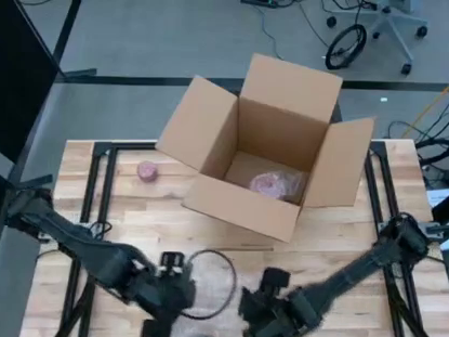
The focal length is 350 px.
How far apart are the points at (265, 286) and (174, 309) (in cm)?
25.9
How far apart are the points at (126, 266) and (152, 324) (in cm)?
18.1
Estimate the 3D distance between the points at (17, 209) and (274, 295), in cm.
56.3
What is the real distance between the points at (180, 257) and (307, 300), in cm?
28.2
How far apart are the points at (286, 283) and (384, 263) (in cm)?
24.9
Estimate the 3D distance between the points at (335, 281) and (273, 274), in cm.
19.0
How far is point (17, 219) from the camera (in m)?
0.632
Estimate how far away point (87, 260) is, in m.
0.582
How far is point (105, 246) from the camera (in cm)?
59.1
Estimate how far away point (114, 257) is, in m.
0.582
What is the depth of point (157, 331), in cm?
68.3
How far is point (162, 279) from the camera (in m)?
0.682
